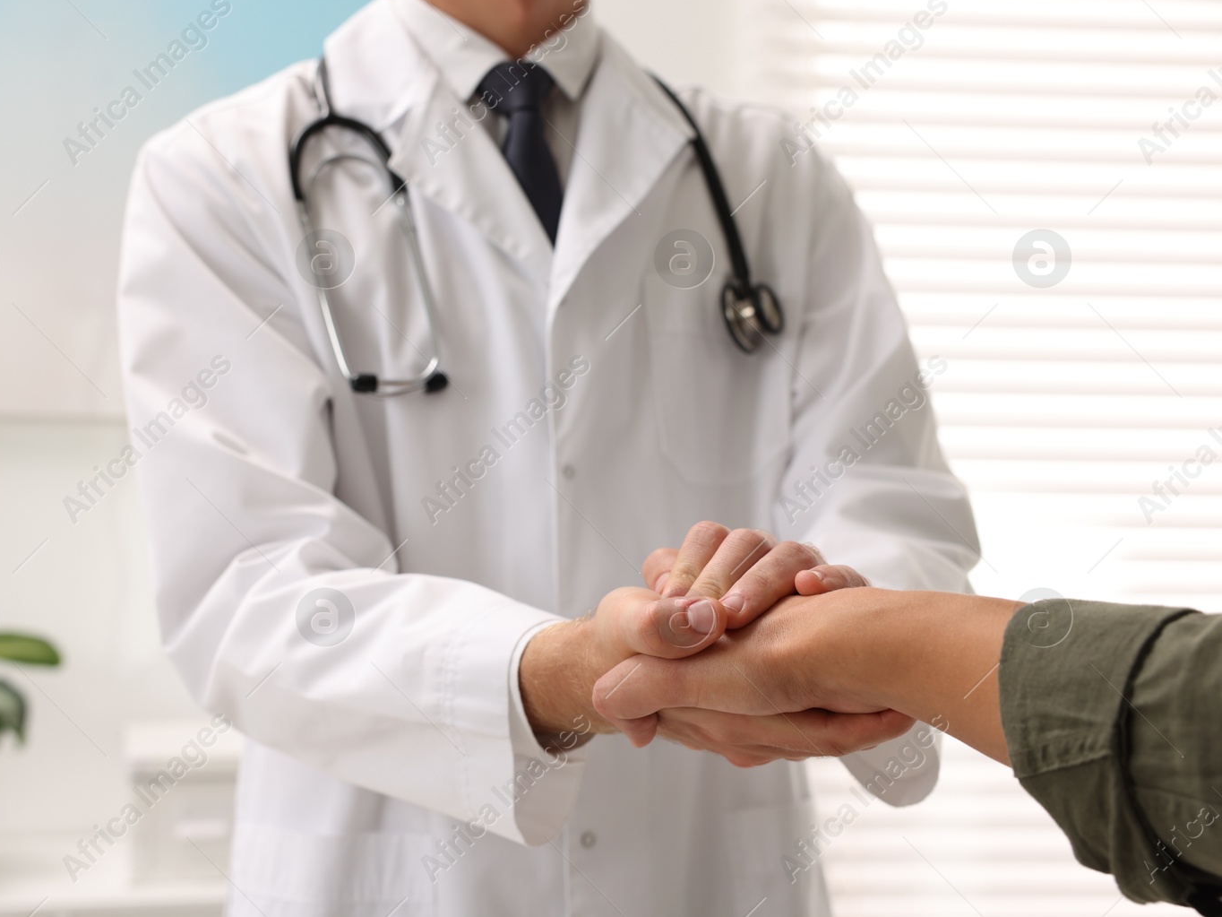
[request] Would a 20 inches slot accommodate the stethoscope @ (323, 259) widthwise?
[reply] yes
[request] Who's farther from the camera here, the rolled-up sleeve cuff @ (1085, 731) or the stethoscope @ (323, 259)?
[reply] stethoscope
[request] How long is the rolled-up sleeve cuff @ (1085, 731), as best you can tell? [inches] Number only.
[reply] 5.3
